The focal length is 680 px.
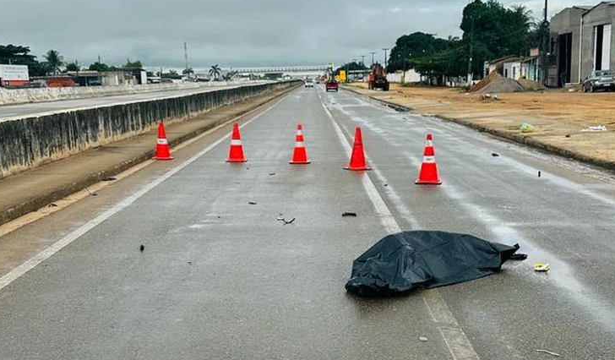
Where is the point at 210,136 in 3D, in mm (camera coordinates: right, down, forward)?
(-2979, -1345, 21060)

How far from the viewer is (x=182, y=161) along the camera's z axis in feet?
46.8

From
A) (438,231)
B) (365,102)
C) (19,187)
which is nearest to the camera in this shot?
(438,231)

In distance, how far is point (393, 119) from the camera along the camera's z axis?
92.6 ft

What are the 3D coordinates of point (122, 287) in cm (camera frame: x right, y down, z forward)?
(-149, 86, 554)

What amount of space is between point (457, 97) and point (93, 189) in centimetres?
4729

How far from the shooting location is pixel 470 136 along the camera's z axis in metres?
19.8

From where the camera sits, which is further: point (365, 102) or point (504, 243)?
point (365, 102)

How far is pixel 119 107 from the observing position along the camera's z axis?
18223 millimetres

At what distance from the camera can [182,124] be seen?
2496 centimetres

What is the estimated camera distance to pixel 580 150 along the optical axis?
47.3 ft

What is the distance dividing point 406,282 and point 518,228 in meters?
2.65

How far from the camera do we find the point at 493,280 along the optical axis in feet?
18.7

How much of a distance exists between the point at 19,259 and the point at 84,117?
30.9 ft

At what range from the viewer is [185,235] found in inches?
291

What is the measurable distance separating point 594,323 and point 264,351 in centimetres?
225

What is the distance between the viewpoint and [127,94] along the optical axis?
69418 mm

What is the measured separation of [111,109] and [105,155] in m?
3.46

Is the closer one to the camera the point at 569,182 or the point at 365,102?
the point at 569,182

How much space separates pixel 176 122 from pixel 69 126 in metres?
11.1

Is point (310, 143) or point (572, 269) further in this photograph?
point (310, 143)

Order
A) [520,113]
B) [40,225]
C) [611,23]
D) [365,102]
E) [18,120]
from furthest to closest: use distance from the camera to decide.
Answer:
[611,23] > [365,102] > [520,113] > [18,120] > [40,225]

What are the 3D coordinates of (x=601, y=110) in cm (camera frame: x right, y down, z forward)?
(1271, -302, 2943)
